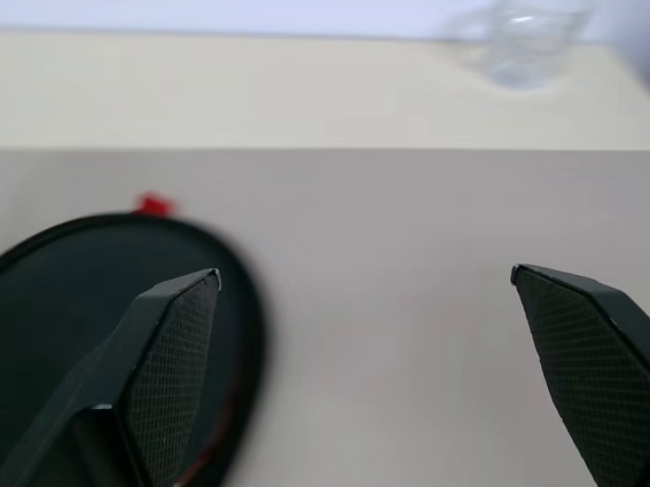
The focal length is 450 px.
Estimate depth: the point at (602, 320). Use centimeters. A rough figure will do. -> roughly 7 cm
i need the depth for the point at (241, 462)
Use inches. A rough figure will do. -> roughly 9 in
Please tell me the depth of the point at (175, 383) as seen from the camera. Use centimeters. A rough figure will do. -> roughly 8 cm
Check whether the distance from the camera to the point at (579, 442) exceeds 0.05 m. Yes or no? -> yes
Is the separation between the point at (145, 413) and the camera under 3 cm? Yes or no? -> no
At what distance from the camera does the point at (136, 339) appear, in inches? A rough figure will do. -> roughly 3 in
